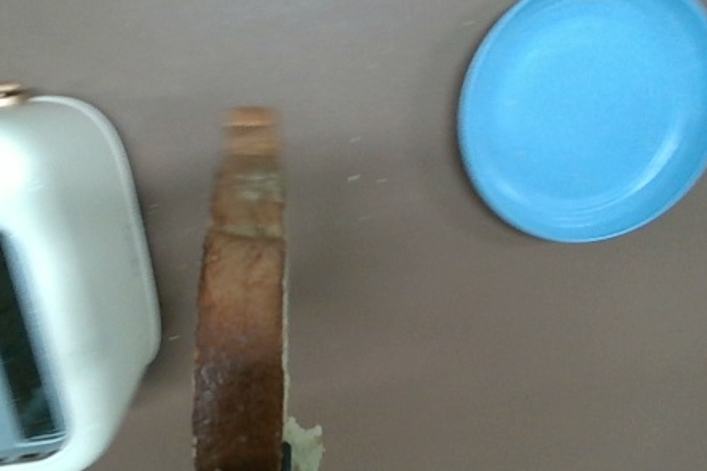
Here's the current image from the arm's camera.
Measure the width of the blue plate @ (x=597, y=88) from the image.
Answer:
201 millimetres.
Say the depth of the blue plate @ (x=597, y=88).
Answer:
465 millimetres.
